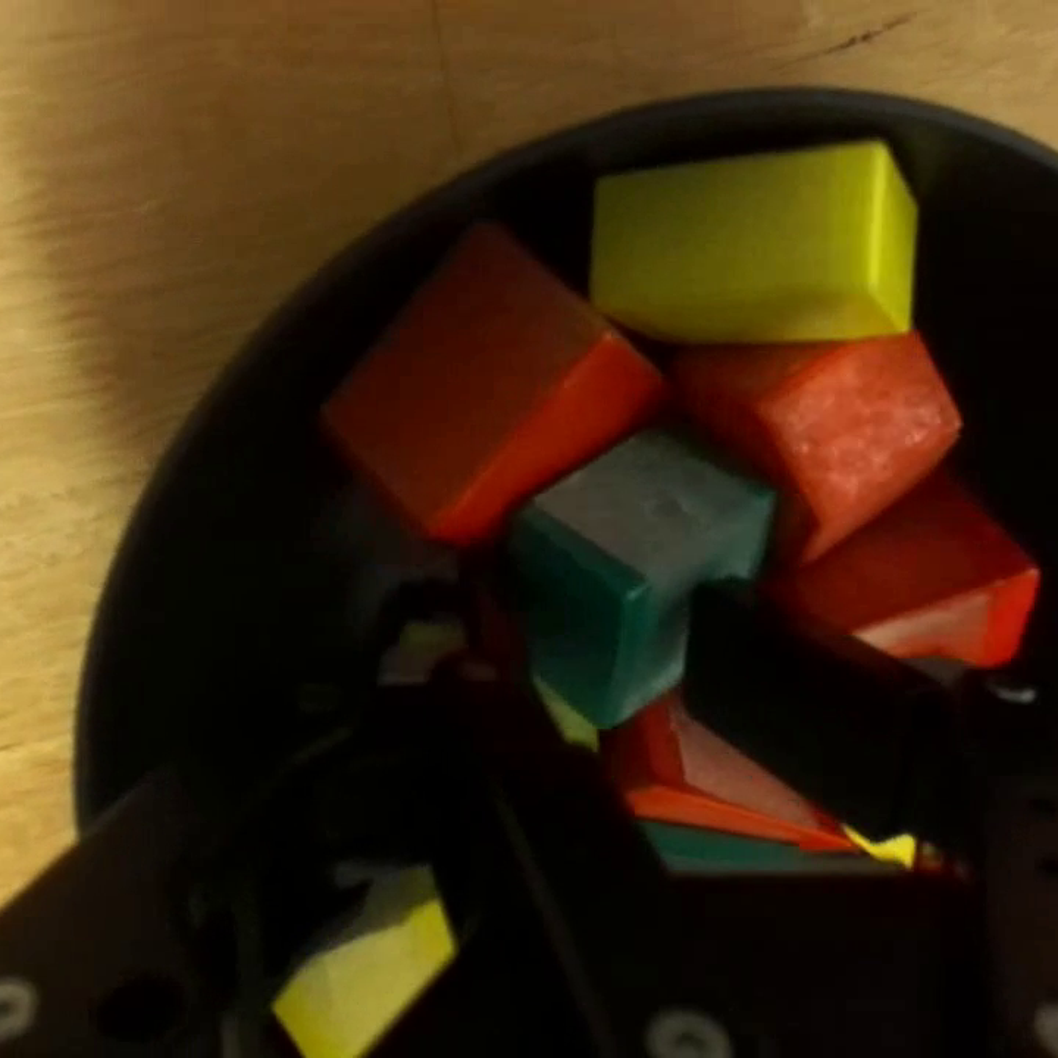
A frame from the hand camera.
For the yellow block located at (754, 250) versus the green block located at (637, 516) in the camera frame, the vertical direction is up.
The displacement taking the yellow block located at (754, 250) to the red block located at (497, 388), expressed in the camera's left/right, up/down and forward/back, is 3.1 cm to the left, 1.5 cm down and 1.3 cm forward.
